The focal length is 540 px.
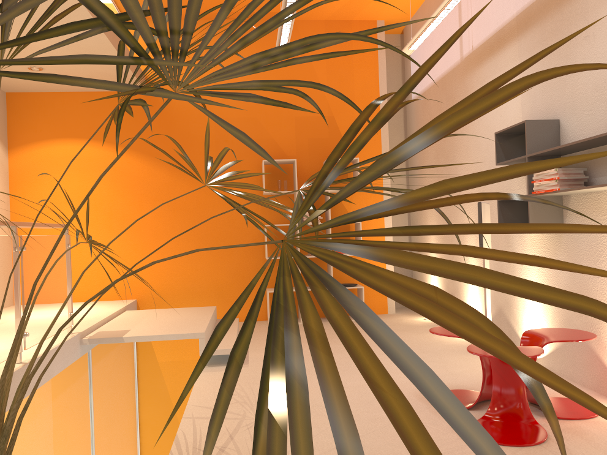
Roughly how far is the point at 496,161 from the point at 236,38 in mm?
3525

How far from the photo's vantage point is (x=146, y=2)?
4.82 feet

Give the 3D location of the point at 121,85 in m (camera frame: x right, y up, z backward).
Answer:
(-0.38, 0.30, -1.13)

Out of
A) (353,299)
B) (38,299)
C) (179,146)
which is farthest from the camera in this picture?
(38,299)

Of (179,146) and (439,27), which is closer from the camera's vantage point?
(179,146)

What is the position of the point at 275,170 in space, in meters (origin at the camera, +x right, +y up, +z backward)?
(-0.35, 0.73, -6.96)

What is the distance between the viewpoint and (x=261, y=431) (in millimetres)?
763

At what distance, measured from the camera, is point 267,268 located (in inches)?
273

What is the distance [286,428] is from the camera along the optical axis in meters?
0.70

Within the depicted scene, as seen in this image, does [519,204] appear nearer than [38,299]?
No

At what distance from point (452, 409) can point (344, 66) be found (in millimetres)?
6844

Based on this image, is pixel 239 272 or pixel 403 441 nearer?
pixel 403 441

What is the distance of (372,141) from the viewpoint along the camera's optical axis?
7097mm

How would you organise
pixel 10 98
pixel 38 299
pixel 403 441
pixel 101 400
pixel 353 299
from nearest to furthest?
pixel 403 441 → pixel 353 299 → pixel 38 299 → pixel 101 400 → pixel 10 98

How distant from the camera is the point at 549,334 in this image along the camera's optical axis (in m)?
3.24

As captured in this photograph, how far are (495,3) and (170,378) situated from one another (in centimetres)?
549

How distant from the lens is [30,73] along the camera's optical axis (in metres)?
1.05

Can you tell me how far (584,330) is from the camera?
3.63 meters

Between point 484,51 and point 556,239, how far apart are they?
2.01 metres

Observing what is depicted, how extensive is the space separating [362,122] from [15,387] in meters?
3.07

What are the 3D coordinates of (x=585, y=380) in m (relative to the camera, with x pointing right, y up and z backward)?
(1.90, -1.03, -3.65)

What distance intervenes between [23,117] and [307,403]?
7.08 meters

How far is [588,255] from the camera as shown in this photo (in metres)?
3.56
